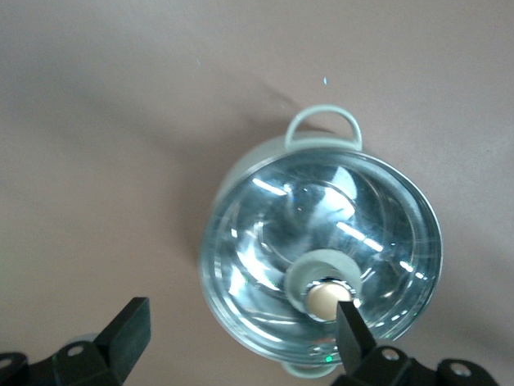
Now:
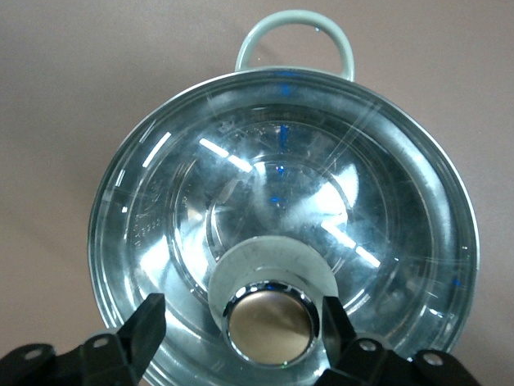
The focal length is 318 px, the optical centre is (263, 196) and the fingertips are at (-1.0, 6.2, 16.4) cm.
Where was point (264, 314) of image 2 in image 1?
[326, 295]
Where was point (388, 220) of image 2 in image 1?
[383, 216]
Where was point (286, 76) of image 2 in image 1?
[320, 150]
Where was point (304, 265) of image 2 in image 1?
[342, 265]
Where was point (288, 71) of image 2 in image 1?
[321, 147]
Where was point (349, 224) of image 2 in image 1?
[356, 225]
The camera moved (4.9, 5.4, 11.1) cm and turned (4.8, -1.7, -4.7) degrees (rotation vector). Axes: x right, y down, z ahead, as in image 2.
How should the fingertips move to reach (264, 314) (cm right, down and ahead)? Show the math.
In image 1: (326, 295)
Lens distortion: small
With the camera's turn undone = (326, 295) rotated by (-4.8, 1.7, 4.7) degrees = (328, 331)
Shift in x = 328 − 264 = 64 px
Pixels from centre = 328 − 263 = 65 px
Depth = (focal length × move right − pixels from centre × move ahead) / shift = (318 × 4.9 − 65 × 11.1) / 64 = (1558.2 − 721.5) / 64 = 836.7 / 64 = 13.1 cm
Right of the camera = (x − centre x) × depth / focal length = (264 − 263) × 13.1 / 318 = 0.0 cm
Down from the camera = (y − centre y) × depth / focal length = (314 − 196) × 13.1 / 318 = 4.9 cm
Offset = (right, down, depth) − fingertips = (0.0, 4.9, 13.1) − (-1.0, 6.2, 16.4) = (1.0, -1.3, -3.3) cm
Between the fingers? maybe
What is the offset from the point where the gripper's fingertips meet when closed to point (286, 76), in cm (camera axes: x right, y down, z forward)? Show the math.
In image 1: (320, 150)
Lens distortion: small
With the camera's turn undone = (320, 150) rotated by (-4.8, 1.7, 4.7) degrees = (332, 182)
Shift in y = 182 − 76 = 106 px
Pixels from centre = 182 − 196 = -14 px
Depth = (focal length × move down − pixels from centre × move ahead) / shift = (318 × 5.4 − (-14) × 11.1) / 106 = (1717.2 − (-155.4)) / 106 = 1872.6 / 106 = 17.7 cm
Right of the camera = (x − centre x) × depth / focal length = (286 − 263) × 17.7 / 318 = 1.3 cm
Down from the camera = (y − centre y) × depth / focal length = (76 − 196) × 17.7 / 318 = -6.7 cm
Offset = (right, down, depth) − fingertips = (1.3, -6.7, 17.7) − (-1.0, 6.2, 16.4) = (2.3, -12.9, 1.3) cm
Between the fingers? no
